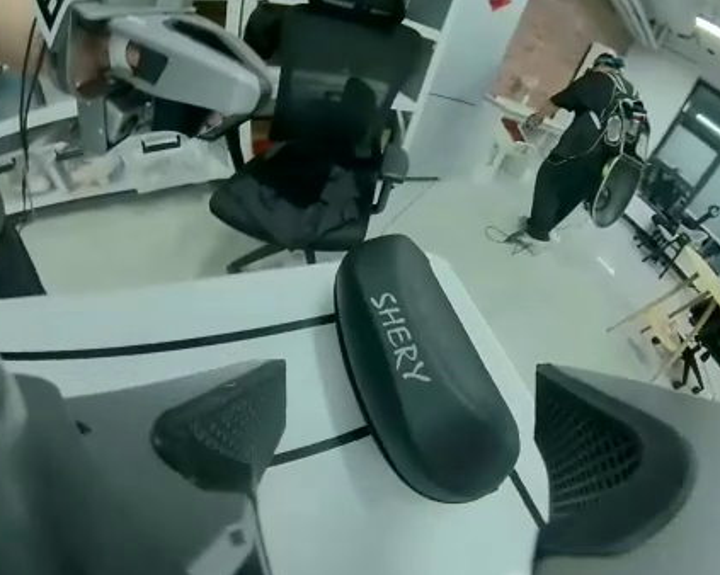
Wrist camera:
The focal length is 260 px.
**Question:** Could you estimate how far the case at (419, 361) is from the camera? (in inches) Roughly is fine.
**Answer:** 5 inches

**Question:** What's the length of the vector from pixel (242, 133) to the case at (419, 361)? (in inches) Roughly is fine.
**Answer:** 54 inches

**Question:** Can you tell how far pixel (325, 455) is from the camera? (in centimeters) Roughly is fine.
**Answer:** 14 centimeters

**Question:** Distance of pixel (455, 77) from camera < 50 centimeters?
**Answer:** no

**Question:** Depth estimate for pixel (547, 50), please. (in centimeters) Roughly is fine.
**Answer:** 149 centimeters

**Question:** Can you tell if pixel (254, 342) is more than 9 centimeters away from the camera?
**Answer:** yes

